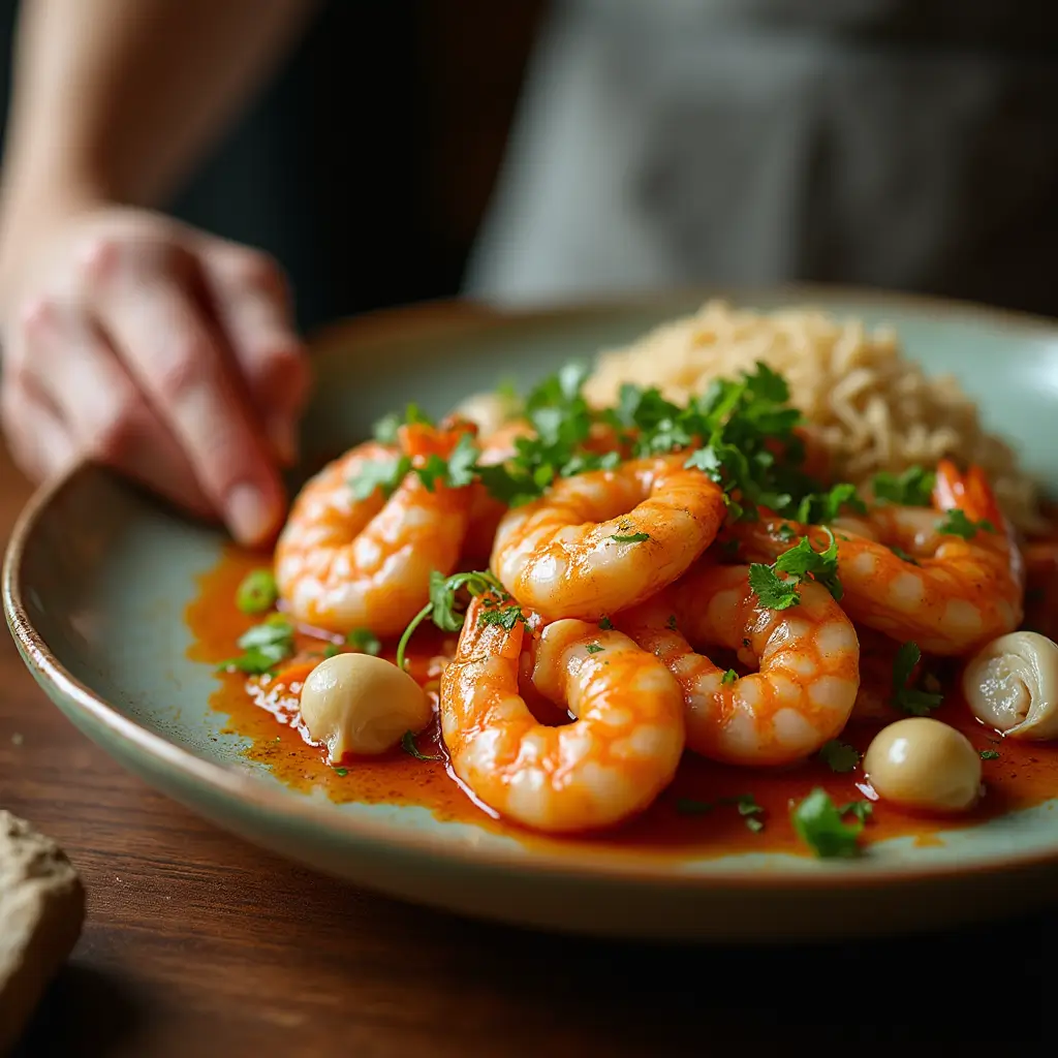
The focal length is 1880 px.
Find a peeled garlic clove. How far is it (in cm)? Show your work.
Position in the image: (361, 705)
Edges: (301, 704), (432, 709)
Size in the image = sqrt((432 - 301)^2 + (709 - 704)^2) = 131 px
Physical size ≈ 2.6 cm
Depth = focal length * physical size / size in the image = 1880 * 2.6 / 131 = 37.3 cm
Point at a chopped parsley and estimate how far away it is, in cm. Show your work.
Position in the image: (448, 604)
Edges: (397, 645), (492, 574)
Size in the image = sqrt((492 - 397)^2 + (645 - 574)^2) = 119 px
Physical size ≈ 2.5 cm
Depth = focal length * physical size / size in the image = 1880 * 2.5 / 119 = 39.5 cm
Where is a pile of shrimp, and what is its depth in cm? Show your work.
Position in the image: (641, 616)
Edges: (285, 600), (1016, 626)
Size in the image = sqrt((1016 - 285)^2 + (626 - 600)^2) = 731 px
Physical size ≈ 14.5 cm
Depth = focal length * physical size / size in the image = 1880 * 14.5 / 731 = 37.3 cm
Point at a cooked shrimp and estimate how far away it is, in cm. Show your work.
Position in the image: (931, 570)
Edges: (737, 530), (1022, 581)
Size in the image = sqrt((1022 - 737)^2 + (581 - 530)^2) = 290 px
Physical size ≈ 6.0 cm
Depth = focal length * physical size / size in the image = 1880 * 6.0 / 290 = 38.9 cm
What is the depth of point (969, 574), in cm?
39.2
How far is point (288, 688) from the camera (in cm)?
39.9
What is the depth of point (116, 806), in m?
0.38
